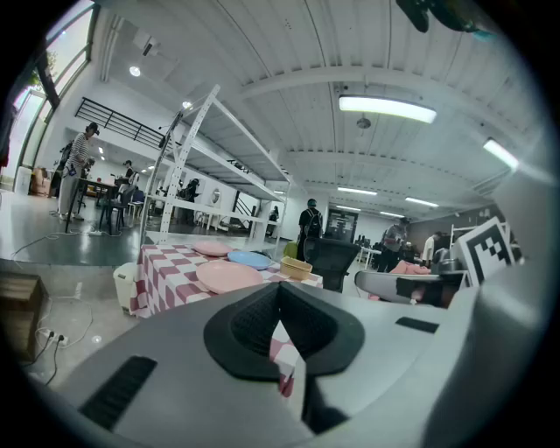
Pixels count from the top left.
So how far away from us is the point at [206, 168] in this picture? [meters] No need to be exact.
The depth of the point at [206, 168] is 1.30 m.
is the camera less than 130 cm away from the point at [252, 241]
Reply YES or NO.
NO
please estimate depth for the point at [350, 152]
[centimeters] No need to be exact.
Seen from the camera, the point at [350, 152] lies at a depth of 259 cm.
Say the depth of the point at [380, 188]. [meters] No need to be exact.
The z-distance from the camera to the point at [380, 188] is 3.78 m.
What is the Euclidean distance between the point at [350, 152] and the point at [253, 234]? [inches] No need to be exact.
A straight line from the point at [350, 152] to the point at [253, 234] would be 111 in long.
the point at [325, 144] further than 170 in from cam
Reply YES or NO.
NO
